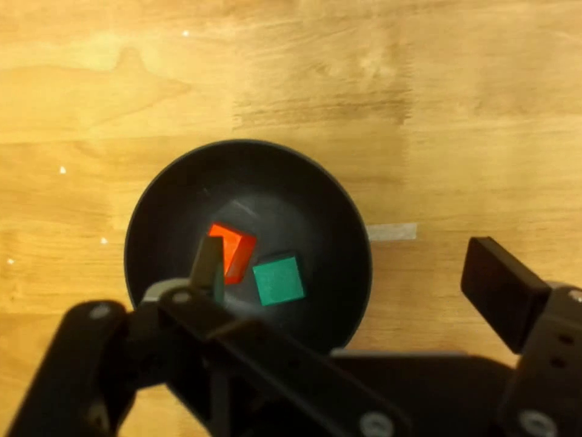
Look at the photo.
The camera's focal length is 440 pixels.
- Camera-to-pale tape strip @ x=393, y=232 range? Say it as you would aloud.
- Thirty-five centimetres.
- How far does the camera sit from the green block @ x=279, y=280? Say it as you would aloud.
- Thirty-four centimetres.
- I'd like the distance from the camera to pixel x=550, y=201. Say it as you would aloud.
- Thirty-three centimetres.
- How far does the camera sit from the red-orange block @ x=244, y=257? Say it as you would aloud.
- Thirty-five centimetres.
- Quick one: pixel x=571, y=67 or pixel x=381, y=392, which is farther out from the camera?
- Pixel x=571, y=67.
